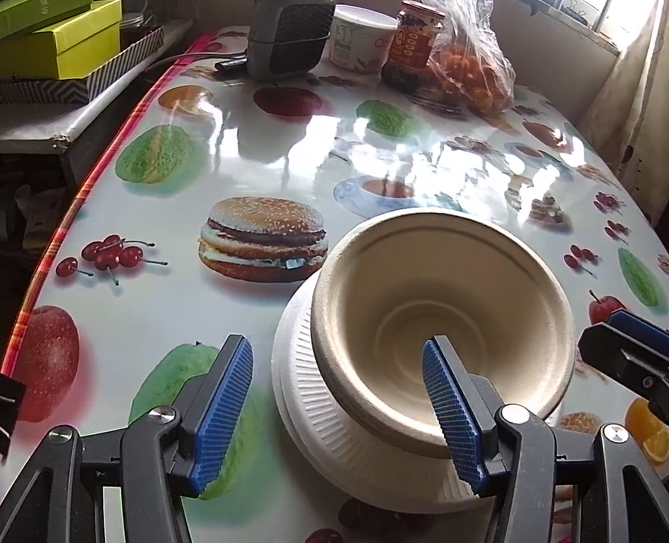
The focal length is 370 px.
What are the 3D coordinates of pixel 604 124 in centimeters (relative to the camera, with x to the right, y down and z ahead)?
(69.3, -36.2, 68.8)

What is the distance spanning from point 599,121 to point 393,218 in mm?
891

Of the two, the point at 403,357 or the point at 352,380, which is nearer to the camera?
the point at 352,380

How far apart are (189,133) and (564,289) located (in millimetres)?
395

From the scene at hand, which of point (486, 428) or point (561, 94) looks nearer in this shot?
point (486, 428)

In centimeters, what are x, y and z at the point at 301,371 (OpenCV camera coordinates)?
(-1.8, 5.4, 19.2)

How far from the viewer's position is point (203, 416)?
0.08 m

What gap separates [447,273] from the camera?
0.683ft

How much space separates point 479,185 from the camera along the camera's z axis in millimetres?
367

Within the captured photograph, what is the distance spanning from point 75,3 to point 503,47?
2.672 feet

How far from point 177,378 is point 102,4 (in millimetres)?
502

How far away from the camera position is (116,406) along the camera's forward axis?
170 mm

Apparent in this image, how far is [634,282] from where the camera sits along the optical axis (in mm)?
333

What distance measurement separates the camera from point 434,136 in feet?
1.35

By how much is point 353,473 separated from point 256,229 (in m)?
0.18

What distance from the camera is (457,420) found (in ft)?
0.27

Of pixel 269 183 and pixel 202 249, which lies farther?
pixel 269 183

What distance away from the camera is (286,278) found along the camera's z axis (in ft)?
0.81

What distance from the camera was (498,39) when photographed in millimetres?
625

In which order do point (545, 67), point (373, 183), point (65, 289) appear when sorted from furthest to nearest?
point (545, 67) > point (373, 183) > point (65, 289)

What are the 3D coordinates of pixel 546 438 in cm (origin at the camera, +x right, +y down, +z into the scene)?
(4.8, 3.8, 6.6)

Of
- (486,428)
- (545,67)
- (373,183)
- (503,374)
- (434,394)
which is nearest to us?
(486,428)

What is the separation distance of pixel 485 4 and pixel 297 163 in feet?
1.61
